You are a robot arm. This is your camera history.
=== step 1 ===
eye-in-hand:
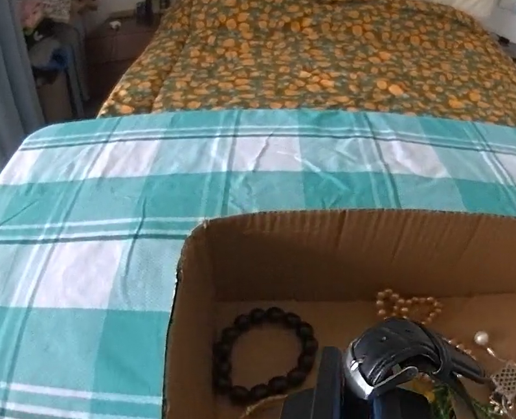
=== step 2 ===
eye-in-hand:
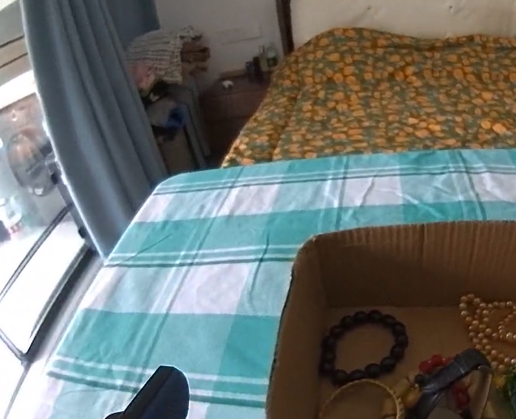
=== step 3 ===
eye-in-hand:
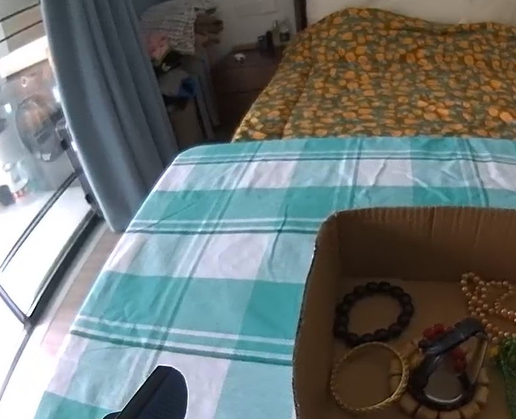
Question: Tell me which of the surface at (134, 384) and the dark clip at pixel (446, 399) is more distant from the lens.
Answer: The surface at (134, 384).

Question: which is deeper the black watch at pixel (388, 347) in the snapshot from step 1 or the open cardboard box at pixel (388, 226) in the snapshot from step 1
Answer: The open cardboard box.

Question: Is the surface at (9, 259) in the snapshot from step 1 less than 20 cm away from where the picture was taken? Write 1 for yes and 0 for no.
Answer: 0

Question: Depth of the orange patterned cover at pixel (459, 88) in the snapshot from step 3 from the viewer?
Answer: 145.8 cm.

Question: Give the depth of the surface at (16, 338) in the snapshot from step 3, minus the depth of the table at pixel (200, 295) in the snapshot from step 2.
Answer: 109.8 cm.

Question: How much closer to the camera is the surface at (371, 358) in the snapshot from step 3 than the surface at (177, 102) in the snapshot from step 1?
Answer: 86.2 cm.

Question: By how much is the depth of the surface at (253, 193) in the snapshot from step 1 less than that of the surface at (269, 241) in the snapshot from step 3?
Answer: 7.1 cm.

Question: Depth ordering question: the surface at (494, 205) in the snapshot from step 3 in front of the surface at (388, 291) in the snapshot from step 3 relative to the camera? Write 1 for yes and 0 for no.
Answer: 0

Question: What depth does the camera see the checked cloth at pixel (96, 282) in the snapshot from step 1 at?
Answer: 32.9 cm.

